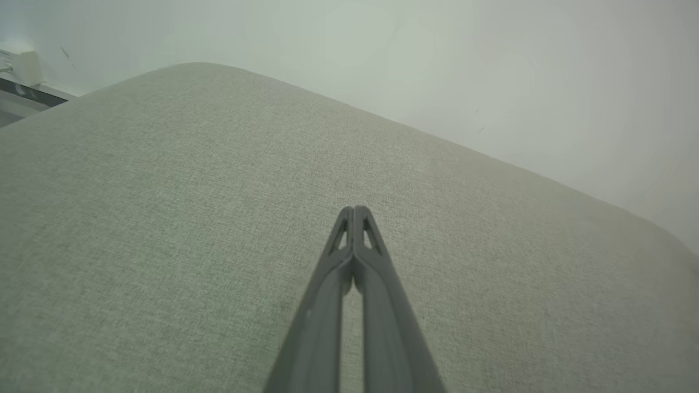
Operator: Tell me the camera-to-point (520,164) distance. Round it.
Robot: Roughly 67 cm.
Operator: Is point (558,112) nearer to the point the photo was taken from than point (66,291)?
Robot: No.
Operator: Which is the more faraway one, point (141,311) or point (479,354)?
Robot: Point (479,354).
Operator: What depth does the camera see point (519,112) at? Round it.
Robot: Roughly 59 cm.
